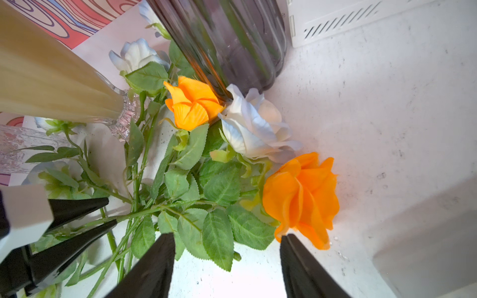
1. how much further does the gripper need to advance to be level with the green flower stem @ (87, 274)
9.0 cm
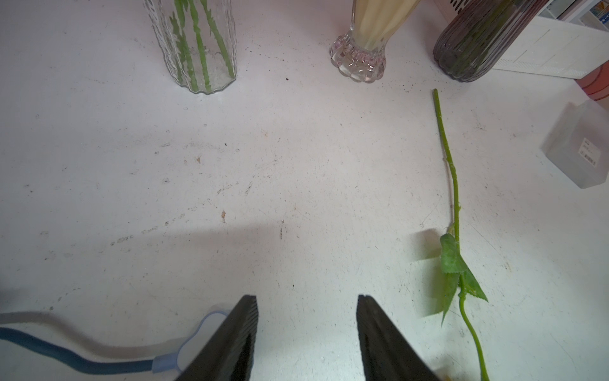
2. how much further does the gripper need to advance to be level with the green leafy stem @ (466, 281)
8.9 cm
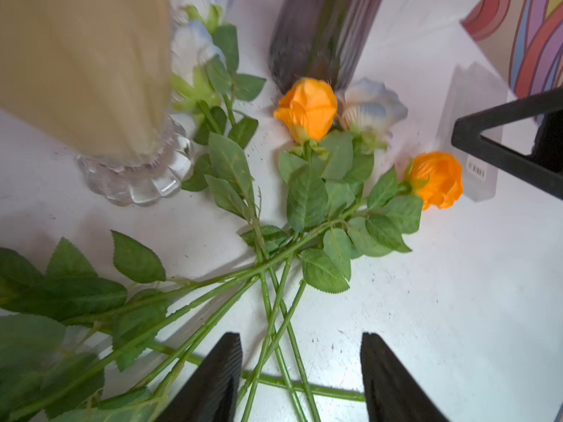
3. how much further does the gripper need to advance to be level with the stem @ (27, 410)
2.3 cm
